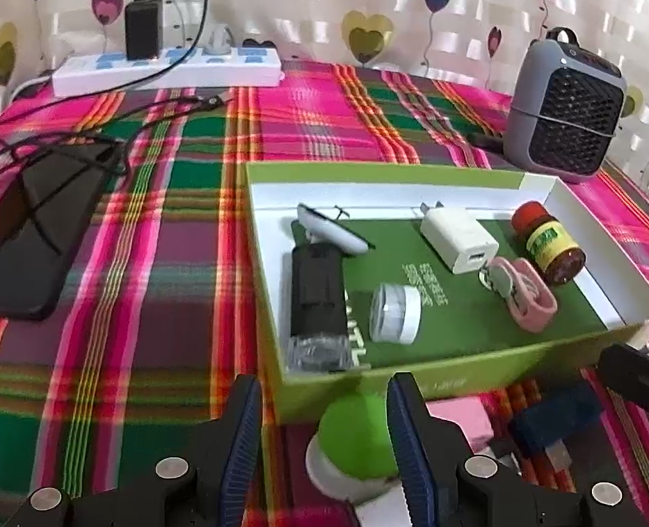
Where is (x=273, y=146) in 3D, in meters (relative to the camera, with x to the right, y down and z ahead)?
(-0.039, -0.092, 0.325)

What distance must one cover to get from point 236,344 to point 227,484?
4.69 inches

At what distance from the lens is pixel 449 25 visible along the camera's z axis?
1.647ft

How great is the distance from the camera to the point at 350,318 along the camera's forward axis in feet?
0.687

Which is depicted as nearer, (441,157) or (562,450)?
(562,450)

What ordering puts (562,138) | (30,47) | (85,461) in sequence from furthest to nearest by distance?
(30,47) → (562,138) → (85,461)

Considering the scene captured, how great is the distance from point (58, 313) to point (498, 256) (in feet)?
0.862

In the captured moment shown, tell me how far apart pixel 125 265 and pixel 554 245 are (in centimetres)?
25.2

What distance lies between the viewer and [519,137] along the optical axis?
347mm

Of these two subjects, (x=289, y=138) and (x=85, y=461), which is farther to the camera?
(x=289, y=138)

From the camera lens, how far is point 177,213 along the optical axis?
0.251 metres

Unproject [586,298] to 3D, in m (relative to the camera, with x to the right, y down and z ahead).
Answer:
(0.176, 0.023, 0.250)

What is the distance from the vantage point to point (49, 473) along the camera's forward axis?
0.128 meters

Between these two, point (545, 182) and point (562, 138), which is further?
point (562, 138)

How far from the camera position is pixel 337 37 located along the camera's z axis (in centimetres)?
50.5

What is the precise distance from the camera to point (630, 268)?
0.233m

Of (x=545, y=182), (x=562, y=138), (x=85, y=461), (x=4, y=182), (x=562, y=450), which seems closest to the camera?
(x=85, y=461)

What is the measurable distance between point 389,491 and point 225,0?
20.64 inches

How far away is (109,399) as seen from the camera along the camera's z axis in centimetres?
15.8

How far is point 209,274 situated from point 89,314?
0.218ft

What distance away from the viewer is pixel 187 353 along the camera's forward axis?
18.2 centimetres

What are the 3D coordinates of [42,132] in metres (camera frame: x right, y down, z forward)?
(-0.251, -0.119, 0.310)

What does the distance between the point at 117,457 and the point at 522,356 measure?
0.172m
